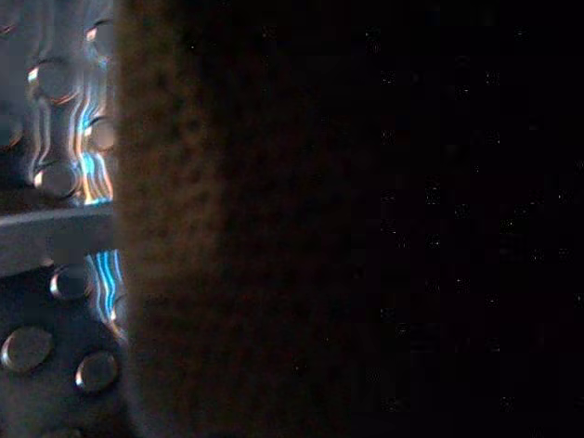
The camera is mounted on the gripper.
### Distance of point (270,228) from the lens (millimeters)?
Maybe 69 mm.

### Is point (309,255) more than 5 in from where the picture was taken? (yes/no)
No

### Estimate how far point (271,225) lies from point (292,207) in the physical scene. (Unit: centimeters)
They're about 0.5 cm apart.

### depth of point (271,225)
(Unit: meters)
0.069 m, roughly.

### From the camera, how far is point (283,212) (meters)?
Around 0.069 m.

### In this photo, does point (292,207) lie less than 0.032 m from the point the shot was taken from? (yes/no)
No

